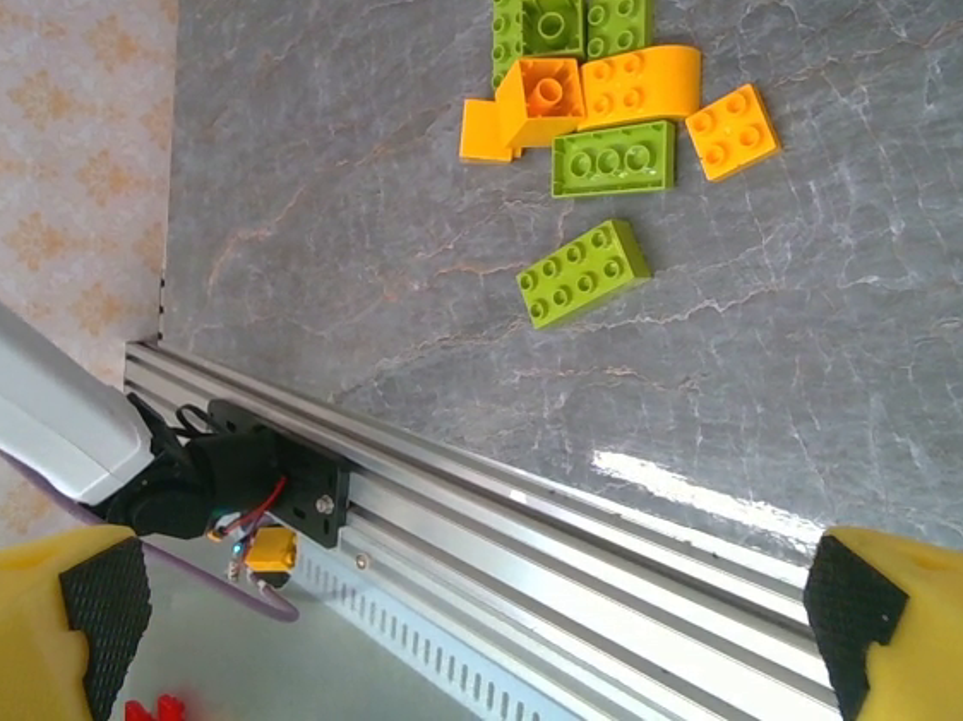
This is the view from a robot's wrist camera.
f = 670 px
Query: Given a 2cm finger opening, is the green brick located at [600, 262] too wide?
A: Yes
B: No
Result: A
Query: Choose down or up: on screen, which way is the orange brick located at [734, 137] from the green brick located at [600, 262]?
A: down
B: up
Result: B
